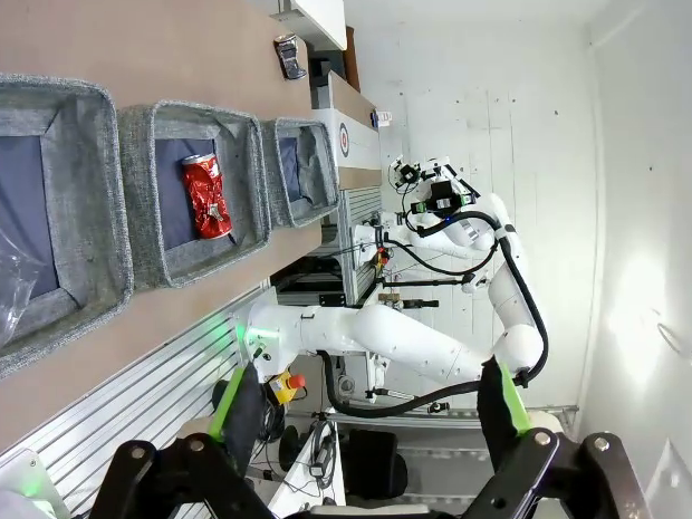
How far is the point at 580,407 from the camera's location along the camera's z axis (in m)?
3.58

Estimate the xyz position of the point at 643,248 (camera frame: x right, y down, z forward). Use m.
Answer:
(2.189, -0.094, 2.418)

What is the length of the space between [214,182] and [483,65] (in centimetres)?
335.8

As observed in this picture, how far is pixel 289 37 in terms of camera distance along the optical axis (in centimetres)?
86.2

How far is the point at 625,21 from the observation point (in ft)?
6.66

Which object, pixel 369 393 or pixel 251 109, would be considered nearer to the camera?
pixel 251 109

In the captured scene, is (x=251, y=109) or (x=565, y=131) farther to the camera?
(x=565, y=131)

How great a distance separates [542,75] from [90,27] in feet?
11.89

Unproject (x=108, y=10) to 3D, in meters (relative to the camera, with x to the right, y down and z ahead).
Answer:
(-0.301, -0.319, 0.382)

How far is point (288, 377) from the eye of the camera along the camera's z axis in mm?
1099

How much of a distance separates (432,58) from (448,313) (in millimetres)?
2366

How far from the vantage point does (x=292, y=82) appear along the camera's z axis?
96.6 cm

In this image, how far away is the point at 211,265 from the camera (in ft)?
1.77

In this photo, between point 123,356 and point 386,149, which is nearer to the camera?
point 123,356

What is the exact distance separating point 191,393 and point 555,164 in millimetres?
3452

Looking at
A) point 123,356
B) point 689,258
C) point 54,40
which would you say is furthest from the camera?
point 689,258

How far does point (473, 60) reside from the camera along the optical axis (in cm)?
317.8

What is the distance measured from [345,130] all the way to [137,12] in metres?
1.70

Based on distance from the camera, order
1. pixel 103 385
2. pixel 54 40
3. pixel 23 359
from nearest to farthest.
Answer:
pixel 23 359 → pixel 54 40 → pixel 103 385

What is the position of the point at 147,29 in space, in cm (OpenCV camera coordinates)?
(-27.9, -32.7, 46.0)

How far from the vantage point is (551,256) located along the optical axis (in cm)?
340.1

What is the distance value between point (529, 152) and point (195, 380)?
10.985ft

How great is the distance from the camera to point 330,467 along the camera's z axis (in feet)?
4.04
